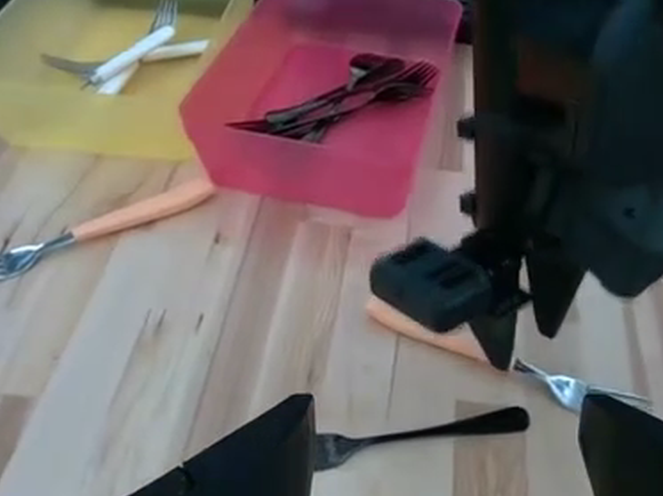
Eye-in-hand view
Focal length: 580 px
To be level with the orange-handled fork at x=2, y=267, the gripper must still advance 30.6 centimeters.
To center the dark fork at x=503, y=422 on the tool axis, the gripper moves 5.8 centimeters right and 13.3 centimeters down.
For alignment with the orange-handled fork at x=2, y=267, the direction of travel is left.
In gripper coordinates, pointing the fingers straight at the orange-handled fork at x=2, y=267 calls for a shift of 29.8 centimeters left and 5.0 centimeters down.
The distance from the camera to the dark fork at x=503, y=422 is 37.2 centimeters.
